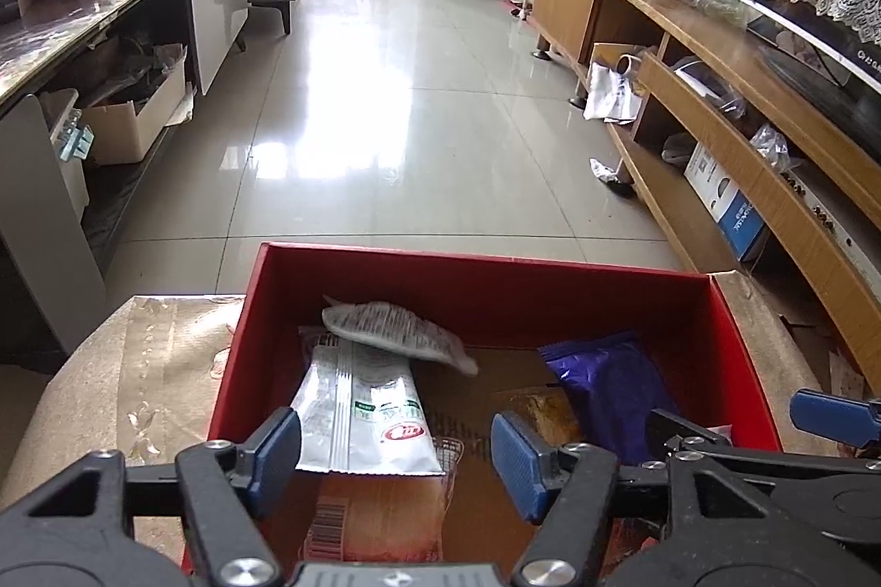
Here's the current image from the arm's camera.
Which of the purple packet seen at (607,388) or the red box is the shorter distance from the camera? The purple packet
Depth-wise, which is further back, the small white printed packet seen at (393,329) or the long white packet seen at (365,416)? The small white printed packet
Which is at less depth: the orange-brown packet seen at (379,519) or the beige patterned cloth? The orange-brown packet
